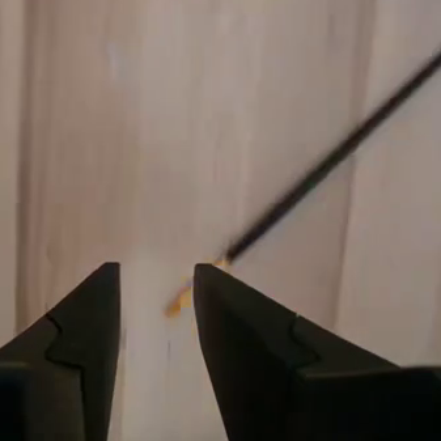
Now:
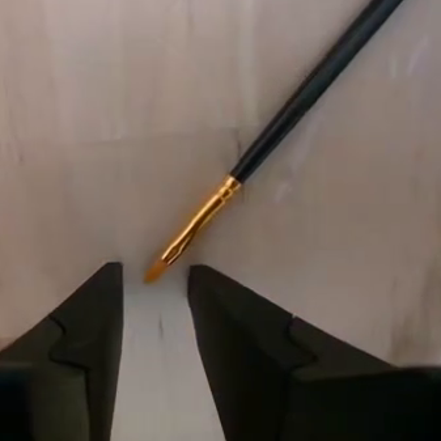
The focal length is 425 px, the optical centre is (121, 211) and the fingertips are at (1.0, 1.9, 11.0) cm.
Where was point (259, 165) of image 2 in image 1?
[243, 252]
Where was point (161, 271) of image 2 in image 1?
[180, 306]
